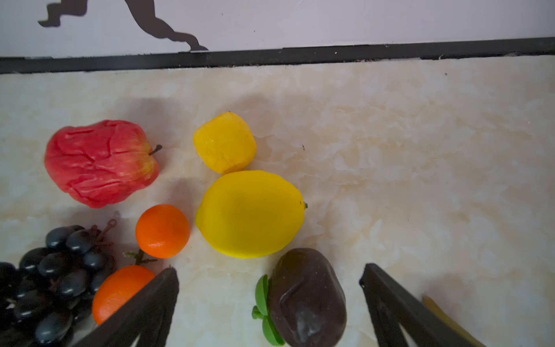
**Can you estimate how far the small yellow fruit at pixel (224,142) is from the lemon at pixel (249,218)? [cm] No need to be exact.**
6 cm or so.

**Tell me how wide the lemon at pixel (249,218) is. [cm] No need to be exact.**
That'd be about 8 cm.

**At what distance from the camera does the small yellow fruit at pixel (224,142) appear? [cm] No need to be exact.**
Its depth is about 16 cm.

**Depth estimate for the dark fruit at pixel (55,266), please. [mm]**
Maybe 148 mm.

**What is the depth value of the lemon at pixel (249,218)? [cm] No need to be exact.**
Somewhere near 14 cm.

